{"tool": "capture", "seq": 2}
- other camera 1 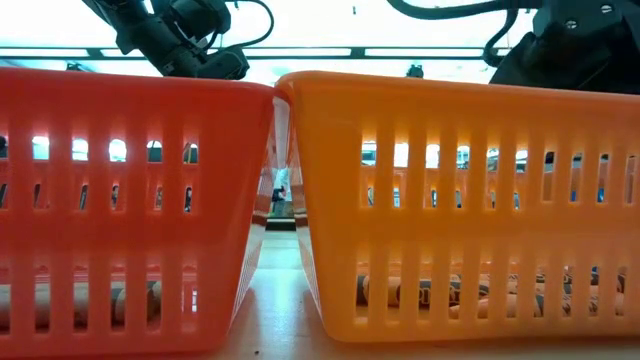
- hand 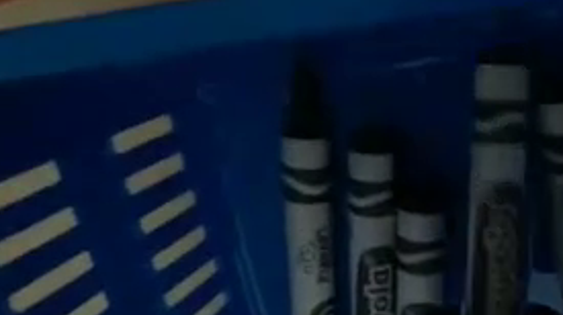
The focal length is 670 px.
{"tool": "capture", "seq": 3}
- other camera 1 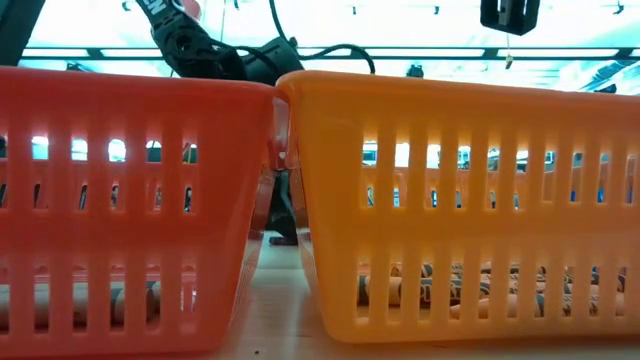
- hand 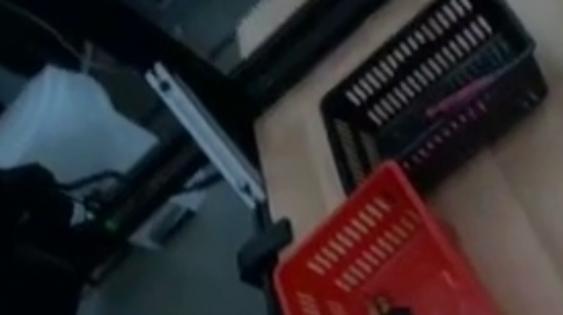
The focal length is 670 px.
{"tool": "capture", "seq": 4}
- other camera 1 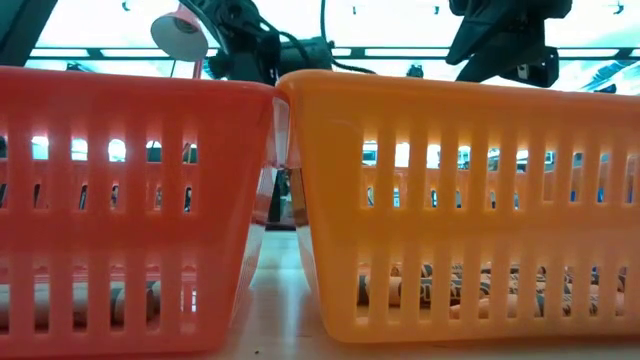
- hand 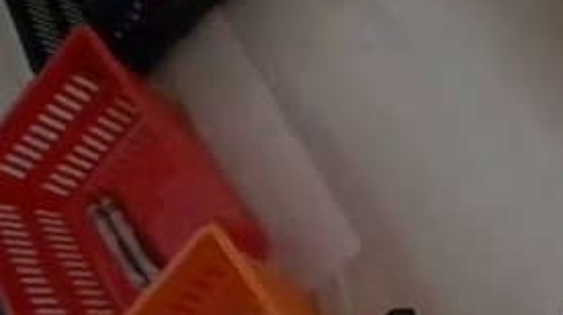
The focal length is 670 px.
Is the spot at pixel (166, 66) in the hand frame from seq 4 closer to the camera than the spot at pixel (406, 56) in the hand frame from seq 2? no
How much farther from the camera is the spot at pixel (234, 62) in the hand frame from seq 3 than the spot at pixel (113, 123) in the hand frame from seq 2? 66.4 centimetres
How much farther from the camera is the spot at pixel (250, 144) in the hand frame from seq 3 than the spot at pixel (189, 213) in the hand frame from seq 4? 31.2 centimetres
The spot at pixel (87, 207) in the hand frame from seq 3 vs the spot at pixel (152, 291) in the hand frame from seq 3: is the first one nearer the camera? yes
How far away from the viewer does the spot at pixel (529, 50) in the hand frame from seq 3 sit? approx. 38.6 centimetres
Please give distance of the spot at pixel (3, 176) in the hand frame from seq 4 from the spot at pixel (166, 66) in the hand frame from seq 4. approx. 10.5 centimetres
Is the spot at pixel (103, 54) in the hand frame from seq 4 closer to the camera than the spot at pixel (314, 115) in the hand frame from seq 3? yes
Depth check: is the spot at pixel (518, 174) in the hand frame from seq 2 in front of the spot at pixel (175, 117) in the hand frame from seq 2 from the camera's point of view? yes
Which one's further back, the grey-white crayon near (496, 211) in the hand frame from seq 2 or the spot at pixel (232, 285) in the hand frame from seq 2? the spot at pixel (232, 285) in the hand frame from seq 2
